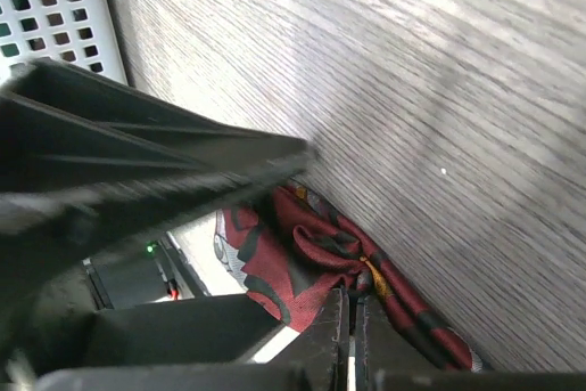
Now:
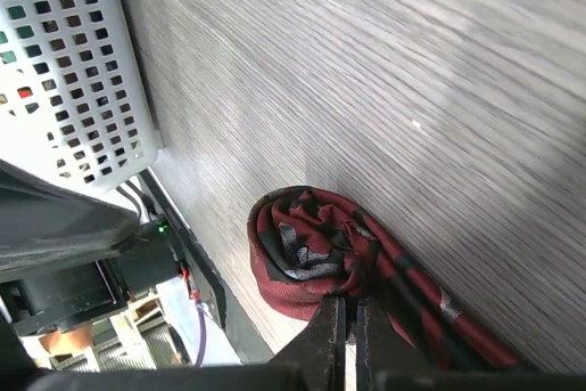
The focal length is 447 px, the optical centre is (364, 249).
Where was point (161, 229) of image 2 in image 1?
[149, 249]
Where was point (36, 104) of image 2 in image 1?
hidden
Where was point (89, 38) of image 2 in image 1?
[77, 55]
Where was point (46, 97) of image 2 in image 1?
hidden
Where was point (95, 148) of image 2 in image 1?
hidden
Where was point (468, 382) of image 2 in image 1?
on the gripper
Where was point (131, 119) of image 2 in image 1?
hidden
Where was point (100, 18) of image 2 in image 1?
[89, 35]
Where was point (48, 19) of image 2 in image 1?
[34, 36]
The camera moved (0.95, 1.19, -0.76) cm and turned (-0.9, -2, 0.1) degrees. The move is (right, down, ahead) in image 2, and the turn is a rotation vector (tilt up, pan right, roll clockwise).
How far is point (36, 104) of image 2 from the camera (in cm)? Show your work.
Match in image 1: hidden, so can't triangulate
Estimated depth ≈ 27.4 cm
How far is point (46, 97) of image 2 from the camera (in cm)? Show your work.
Match in image 1: hidden, so can't triangulate
Estimated depth ≈ 27.5 cm
